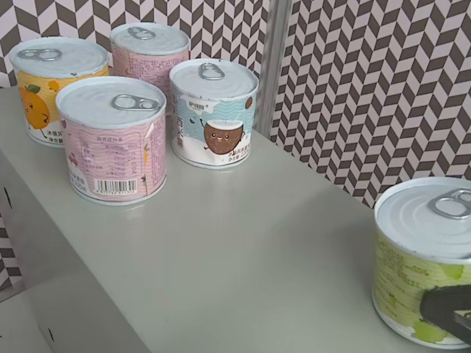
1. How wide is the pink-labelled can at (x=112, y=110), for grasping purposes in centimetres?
7.0 centimeters
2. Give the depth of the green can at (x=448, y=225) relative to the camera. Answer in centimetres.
21.7 centimeters
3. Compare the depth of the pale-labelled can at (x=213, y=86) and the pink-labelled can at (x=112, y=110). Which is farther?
the pale-labelled can
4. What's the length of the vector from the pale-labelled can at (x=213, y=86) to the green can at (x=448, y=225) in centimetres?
20.2 centimeters
